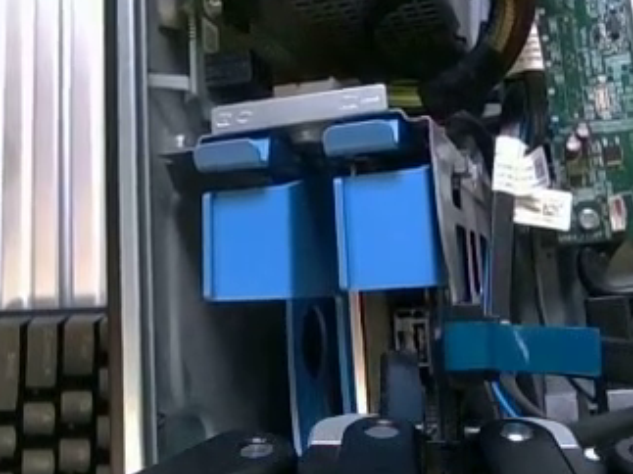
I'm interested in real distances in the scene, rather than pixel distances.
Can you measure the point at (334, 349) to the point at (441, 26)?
approx. 13.3 cm
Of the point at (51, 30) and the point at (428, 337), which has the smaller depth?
the point at (428, 337)
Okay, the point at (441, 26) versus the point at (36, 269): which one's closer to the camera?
the point at (441, 26)
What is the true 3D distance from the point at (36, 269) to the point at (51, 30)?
approx. 12.2 cm
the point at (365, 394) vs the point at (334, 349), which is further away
the point at (334, 349)
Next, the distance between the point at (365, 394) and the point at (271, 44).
approx. 11.4 cm
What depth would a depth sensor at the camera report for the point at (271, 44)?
approx. 23.5 cm
